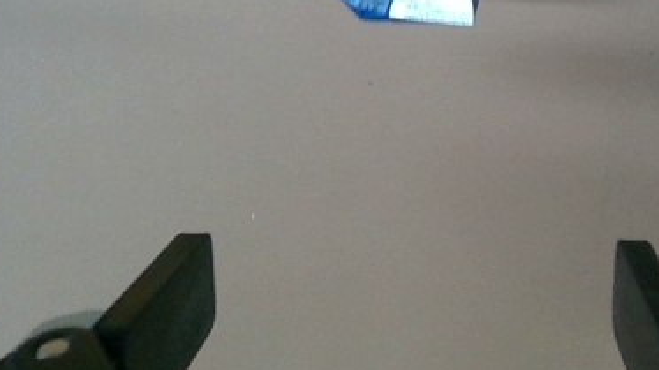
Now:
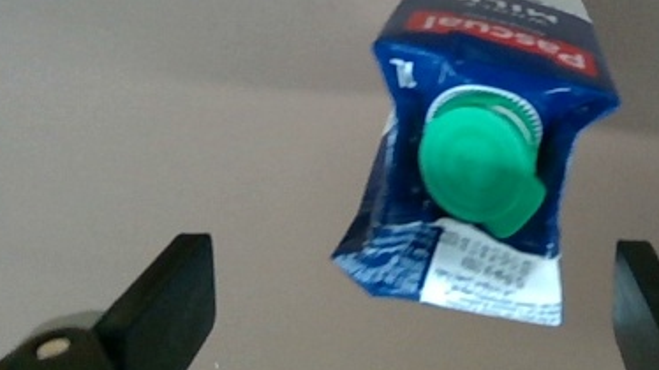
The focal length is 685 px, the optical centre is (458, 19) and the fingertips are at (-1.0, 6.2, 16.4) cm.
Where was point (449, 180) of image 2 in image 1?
out of view
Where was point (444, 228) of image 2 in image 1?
out of view
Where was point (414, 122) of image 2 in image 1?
out of view
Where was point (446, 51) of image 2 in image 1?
out of view
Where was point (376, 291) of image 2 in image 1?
[362, 15]
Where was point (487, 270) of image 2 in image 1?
out of view
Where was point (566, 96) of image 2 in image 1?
out of view
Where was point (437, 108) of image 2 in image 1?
out of view
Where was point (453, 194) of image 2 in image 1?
out of view
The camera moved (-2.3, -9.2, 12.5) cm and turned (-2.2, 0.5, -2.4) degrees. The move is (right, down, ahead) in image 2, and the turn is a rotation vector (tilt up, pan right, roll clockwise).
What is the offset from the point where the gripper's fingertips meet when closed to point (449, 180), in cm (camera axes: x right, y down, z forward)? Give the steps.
Match in image 1: out of view, so can't triangulate
Depth by eye: about 17.8 cm
Right of the camera = (x - centre x) * depth / focal length = (449 - 458) * 17.8 / 685 = -0.2 cm
Down from the camera = (y - centre y) * depth / focal length = (180 - 19) * 17.8 / 685 = 4.2 cm
Offset = (right, down, depth) - fingertips = (-0.2, 4.2, 17.8) - (-1.0, 6.2, 16.4) = (0.8, -2.0, 1.4) cm
Would closing now pinch that exact spot? no
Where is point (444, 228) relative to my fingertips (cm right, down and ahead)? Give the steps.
Match in image 1: out of view, so can't triangulate
Depth by eye: about 18.6 cm
Right of the camera = (x - centre x) * depth / focal length = (444 - 458) * 18.6 / 685 = -0.4 cm
Down from the camera = (y - centre y) * depth / focal length = (228 - 19) * 18.6 / 685 = 5.7 cm
Offset = (right, down, depth) - fingertips = (-0.4, 5.7, 18.6) - (-1.0, 6.2, 16.4) = (0.6, -0.5, 2.2) cm
Would closing now pinch that exact spot? no
